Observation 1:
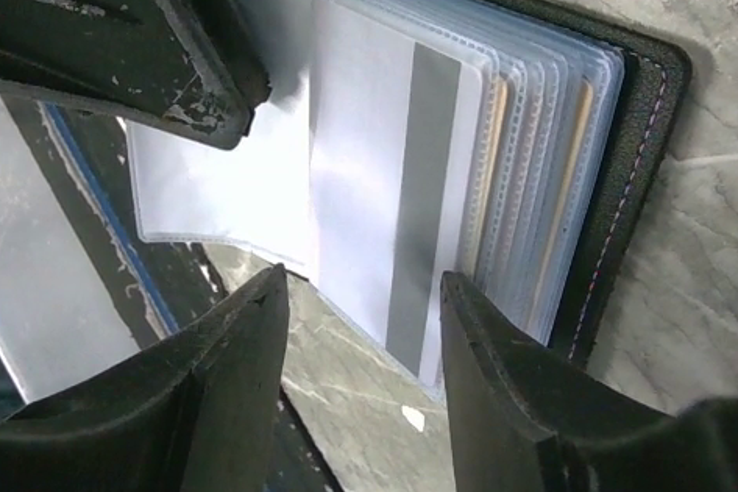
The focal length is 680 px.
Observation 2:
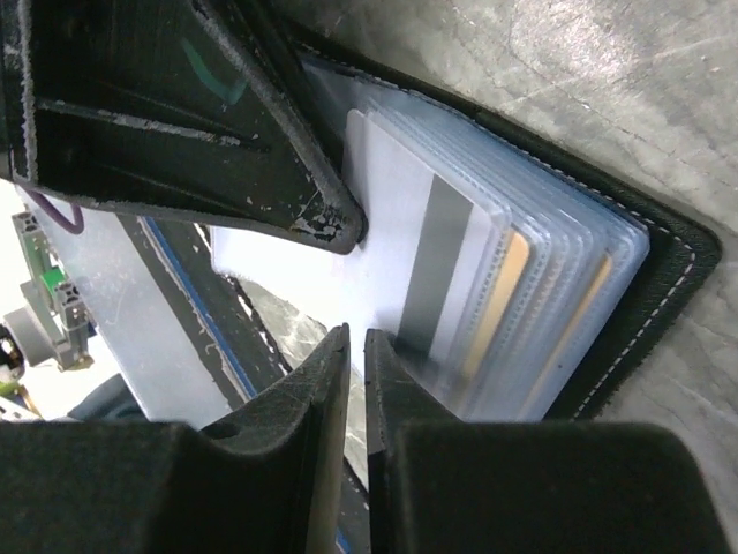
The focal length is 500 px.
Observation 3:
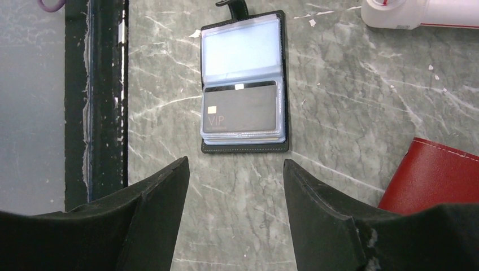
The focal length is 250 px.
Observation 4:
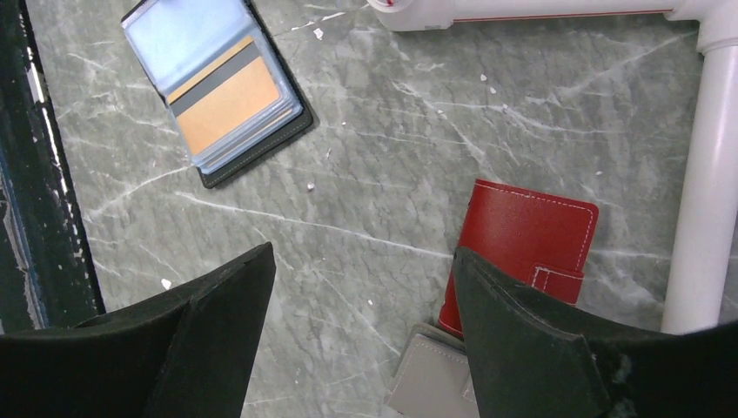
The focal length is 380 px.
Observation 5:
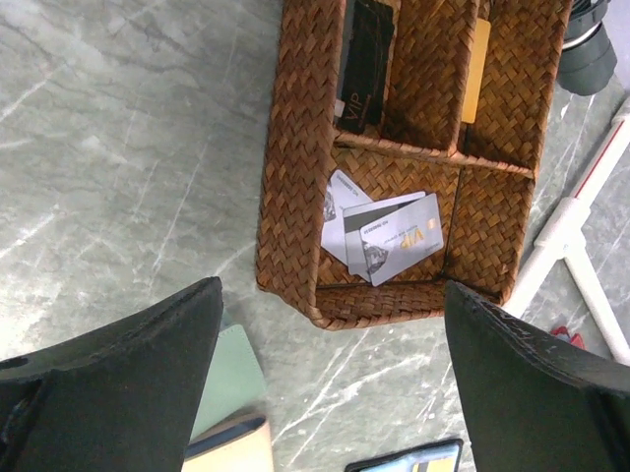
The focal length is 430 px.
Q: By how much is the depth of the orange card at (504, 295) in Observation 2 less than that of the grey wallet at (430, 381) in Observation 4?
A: 13.9 cm
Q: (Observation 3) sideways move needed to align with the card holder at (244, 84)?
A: Right: 0.6 cm
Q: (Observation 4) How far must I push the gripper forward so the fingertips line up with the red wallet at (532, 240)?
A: Approx. 5.1 cm
